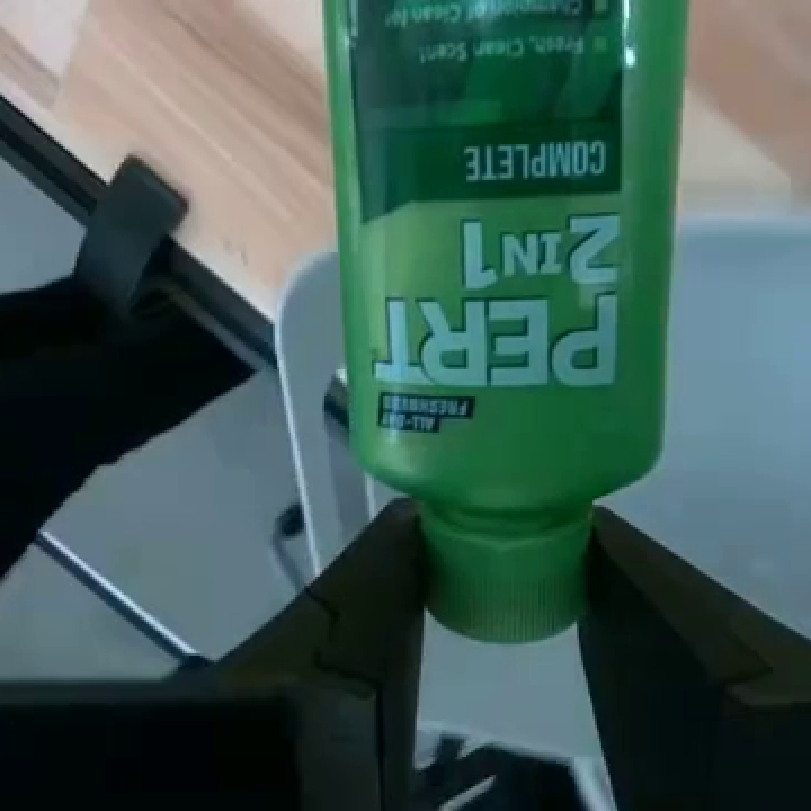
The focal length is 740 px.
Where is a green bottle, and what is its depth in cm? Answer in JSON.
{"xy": [508, 97], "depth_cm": 7.0}
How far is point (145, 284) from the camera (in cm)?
27.2
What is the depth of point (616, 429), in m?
0.080
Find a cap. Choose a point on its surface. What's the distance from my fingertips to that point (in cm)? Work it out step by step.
Where the fingertips would meet: pixel (503, 533), depth ≈ 10.9 cm
Cap: pixel (508, 559), depth ≈ 8.5 cm
Ahead = object depth - fingertip depth = 8.5 - 10.9 = -2.4 cm
Right of the fingertips ≈ -0.2 cm
Down from the fingertips ≈ -0.1 cm
Straight-line distance = sqrt(ahead^2 + right^2 + down^2) = sqrt((-2.4)^2 + (-0.2)^2 + (-0.1)^2) = 2.4 cm
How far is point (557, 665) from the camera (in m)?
0.206
